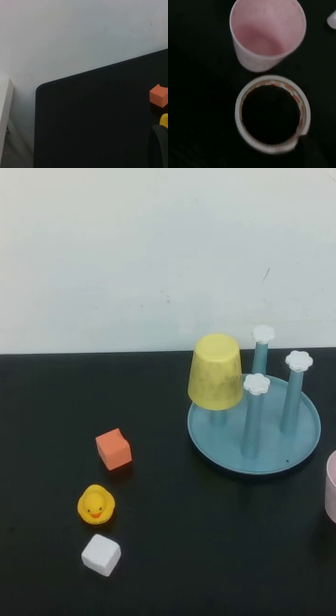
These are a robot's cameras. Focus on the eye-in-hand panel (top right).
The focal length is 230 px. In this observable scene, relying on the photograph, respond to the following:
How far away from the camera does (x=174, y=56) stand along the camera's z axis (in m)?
0.310

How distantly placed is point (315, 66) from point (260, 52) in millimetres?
79

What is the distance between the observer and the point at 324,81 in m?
0.330

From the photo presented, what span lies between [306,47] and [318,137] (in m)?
0.123

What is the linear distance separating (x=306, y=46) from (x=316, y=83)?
0.055 meters

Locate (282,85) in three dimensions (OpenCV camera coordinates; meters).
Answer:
(0.040, 0.002, 0.317)

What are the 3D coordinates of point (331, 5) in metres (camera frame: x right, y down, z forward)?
(0.116, -0.115, 0.358)

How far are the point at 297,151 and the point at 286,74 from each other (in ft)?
0.335

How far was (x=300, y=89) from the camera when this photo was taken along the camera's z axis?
1.042ft

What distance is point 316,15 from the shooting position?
13.83 inches

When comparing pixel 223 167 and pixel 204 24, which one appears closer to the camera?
pixel 223 167

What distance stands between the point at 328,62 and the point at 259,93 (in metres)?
0.106

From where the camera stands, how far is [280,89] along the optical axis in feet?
1.047

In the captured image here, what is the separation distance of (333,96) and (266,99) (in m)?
0.091

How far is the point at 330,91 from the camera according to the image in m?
0.328

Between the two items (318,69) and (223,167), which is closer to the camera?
(223,167)

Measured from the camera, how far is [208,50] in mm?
319

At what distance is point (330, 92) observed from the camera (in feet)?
1.073

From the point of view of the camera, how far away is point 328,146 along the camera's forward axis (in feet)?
1.016

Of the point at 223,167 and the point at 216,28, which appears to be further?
the point at 216,28

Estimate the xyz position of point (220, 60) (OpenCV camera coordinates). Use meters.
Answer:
(-0.043, -0.032, 0.318)
